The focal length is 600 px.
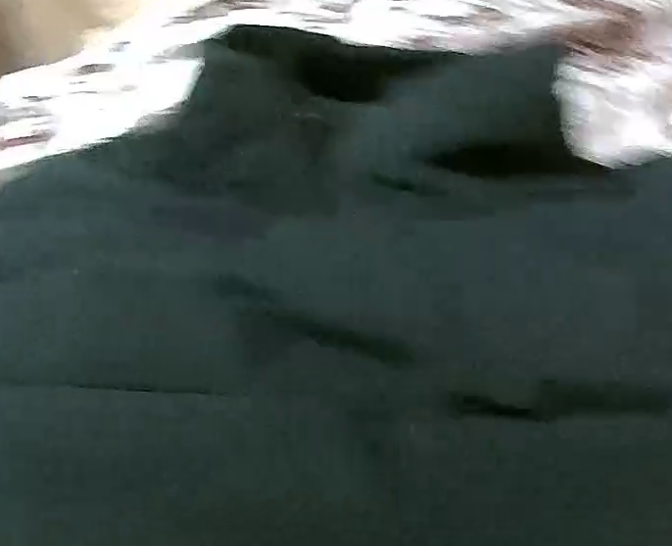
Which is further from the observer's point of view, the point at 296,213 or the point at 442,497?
the point at 296,213

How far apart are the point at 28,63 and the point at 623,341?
4.126 ft

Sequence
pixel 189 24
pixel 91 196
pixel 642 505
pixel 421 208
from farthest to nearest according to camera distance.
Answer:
pixel 189 24 → pixel 91 196 → pixel 421 208 → pixel 642 505

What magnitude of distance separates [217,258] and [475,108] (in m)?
0.14

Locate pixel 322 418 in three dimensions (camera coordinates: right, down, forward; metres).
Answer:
(-0.004, 0.039, 0.162)

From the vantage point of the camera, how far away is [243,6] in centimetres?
73.7

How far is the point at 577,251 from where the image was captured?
0.21 m

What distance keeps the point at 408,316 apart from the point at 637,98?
32.8 cm

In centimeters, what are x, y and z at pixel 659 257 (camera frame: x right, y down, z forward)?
(11.6, -1.0, 19.7)

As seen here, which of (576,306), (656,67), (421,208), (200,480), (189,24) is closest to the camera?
(200,480)

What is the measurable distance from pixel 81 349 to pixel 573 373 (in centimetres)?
16.8

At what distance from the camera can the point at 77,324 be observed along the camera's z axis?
221 mm

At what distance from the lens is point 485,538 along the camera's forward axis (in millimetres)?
127

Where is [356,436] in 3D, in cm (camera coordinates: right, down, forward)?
(0.5, 4.3, 15.5)

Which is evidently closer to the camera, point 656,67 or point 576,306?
point 576,306

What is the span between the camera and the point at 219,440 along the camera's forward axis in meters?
0.16

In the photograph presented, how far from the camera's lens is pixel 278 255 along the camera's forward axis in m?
0.23

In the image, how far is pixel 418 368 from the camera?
0.17 metres

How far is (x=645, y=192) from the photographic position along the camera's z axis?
233 millimetres

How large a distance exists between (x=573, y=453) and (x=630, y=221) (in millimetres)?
118

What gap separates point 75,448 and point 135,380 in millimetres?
31

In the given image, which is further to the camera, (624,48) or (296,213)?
(624,48)

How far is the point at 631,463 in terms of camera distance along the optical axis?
133 mm
